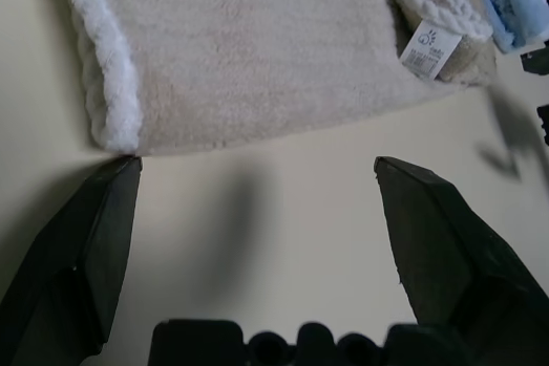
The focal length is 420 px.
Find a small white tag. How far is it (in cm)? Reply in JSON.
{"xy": [433, 44], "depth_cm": 27.0}
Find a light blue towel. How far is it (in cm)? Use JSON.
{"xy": [521, 16], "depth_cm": 47.6}
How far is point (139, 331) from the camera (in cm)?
11.8
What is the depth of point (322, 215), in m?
0.186
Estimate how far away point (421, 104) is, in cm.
29.4
